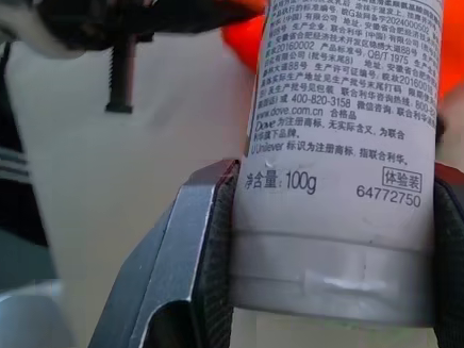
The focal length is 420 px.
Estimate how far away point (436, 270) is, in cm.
7.5
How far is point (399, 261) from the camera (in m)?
0.071
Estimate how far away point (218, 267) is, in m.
0.070
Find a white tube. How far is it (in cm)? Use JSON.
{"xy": [334, 200], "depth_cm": 7.1}
